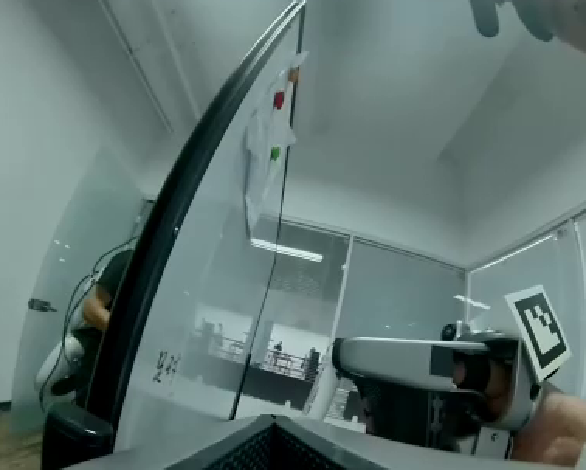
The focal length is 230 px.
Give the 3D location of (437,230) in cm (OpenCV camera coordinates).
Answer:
(153.1, -11.1, 236.6)

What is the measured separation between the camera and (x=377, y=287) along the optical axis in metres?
2.048

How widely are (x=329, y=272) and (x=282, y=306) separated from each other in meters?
0.519

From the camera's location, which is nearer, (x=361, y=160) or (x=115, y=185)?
(x=115, y=185)

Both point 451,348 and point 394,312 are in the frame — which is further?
point 394,312

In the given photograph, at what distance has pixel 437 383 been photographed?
0.118m

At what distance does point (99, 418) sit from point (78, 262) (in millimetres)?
2260

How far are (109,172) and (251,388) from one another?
238.1 centimetres

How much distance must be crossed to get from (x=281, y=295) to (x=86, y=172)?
2.036 meters

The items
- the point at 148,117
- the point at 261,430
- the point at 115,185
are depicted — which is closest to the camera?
the point at 261,430

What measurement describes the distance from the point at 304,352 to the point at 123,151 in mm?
2617

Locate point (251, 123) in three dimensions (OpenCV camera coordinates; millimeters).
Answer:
(-41, -121, 250)

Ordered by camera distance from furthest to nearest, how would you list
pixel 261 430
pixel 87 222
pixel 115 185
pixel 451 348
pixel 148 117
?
pixel 148 117 > pixel 115 185 > pixel 87 222 > pixel 451 348 > pixel 261 430

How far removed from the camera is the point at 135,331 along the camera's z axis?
104 millimetres

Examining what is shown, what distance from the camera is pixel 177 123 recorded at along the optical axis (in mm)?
2725

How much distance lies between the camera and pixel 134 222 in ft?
7.404

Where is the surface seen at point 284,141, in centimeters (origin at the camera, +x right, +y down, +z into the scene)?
(-1.6, -20.2, 51.6)

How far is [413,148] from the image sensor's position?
271.4 centimetres

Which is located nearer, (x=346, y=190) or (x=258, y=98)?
(x=258, y=98)

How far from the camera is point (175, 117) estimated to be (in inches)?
104.52

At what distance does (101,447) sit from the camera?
55 mm

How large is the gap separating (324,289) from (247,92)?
6.288 ft

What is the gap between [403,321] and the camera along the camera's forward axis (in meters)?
1.930
